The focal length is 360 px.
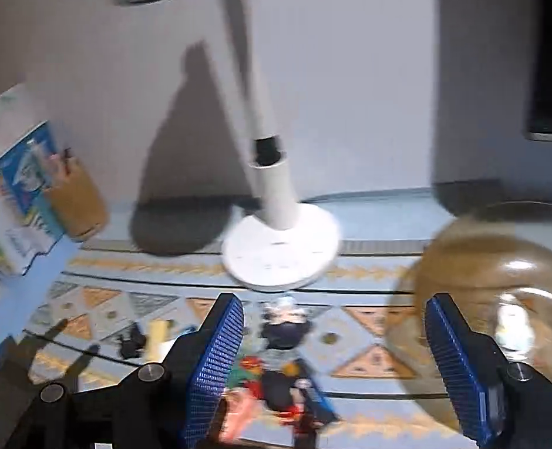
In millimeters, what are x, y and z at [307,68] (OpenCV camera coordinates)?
(35, -193, 418)

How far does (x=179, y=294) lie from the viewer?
46.4 cm

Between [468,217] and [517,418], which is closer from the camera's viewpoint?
[517,418]

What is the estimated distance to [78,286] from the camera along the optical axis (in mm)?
515

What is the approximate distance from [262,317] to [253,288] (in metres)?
0.043

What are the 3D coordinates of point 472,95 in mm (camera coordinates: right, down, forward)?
(240, -161, 381)

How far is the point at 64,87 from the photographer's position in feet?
1.723

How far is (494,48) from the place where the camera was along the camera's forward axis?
1.093 feet

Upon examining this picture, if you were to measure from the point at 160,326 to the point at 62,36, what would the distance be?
0.477 meters

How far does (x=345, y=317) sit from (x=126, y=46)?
0.472m

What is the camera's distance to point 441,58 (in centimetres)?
36.4

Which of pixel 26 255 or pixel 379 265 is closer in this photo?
pixel 379 265

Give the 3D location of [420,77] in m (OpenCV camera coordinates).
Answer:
(0.171, -0.178, 0.387)

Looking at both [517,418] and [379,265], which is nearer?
[517,418]

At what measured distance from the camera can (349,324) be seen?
14.71 inches

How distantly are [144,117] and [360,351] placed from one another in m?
0.454

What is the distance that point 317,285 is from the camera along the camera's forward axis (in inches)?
16.75

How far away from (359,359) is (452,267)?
0.140 metres

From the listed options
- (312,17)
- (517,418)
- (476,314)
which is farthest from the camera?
(312,17)

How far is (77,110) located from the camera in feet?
1.804

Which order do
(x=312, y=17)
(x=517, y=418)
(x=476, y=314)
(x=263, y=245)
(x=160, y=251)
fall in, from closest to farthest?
(x=517, y=418) < (x=476, y=314) < (x=312, y=17) < (x=263, y=245) < (x=160, y=251)

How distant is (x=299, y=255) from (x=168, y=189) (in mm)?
288

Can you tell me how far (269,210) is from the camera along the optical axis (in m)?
0.479
